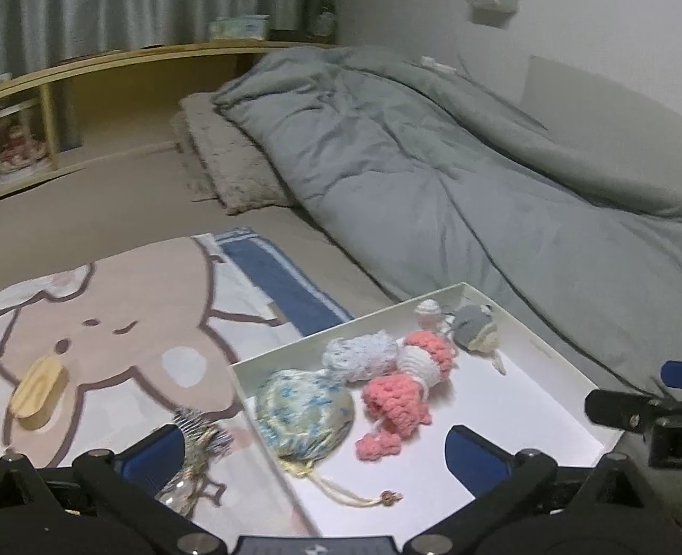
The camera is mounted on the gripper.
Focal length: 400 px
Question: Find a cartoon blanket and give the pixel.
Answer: (114, 288)

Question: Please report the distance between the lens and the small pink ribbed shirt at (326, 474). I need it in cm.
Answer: I don't see any small pink ribbed shirt in this image.

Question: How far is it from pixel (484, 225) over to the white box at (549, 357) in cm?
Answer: Approximately 20cm.

